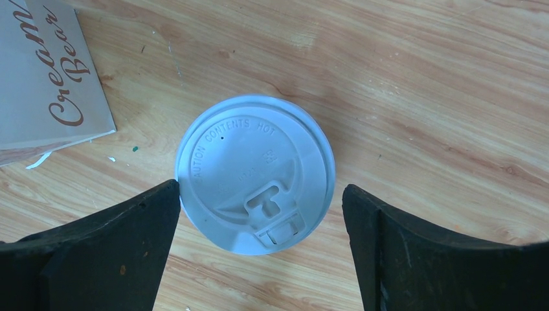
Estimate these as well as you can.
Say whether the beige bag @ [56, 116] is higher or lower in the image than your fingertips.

Higher.

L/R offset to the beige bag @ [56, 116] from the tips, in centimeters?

14.1 cm left.

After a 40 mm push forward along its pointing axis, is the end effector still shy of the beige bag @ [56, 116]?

Yep.

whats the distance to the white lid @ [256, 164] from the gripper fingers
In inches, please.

0.6 in.

